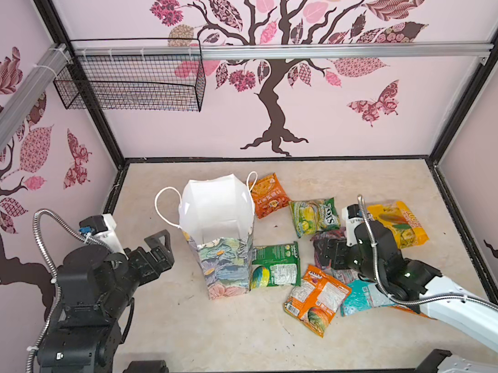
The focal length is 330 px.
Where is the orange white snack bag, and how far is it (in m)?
(315, 300), 0.860 m
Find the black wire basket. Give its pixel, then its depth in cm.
(155, 82), 81.4 cm
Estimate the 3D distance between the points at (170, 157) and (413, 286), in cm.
97.9
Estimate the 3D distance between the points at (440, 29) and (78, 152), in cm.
110.9
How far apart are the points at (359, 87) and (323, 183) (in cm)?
33.9
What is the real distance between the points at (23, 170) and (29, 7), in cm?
39.4
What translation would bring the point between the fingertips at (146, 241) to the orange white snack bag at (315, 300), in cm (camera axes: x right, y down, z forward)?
36.7, 18.5, 19.7
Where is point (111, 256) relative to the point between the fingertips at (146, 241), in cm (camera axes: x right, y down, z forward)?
2.3, -1.0, -20.3
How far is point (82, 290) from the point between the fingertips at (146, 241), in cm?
23.3
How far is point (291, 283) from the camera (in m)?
0.908
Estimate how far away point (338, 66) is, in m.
1.015
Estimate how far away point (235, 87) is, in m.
1.061
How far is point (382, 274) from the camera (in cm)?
61.4
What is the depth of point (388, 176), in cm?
118.3
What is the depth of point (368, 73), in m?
1.037
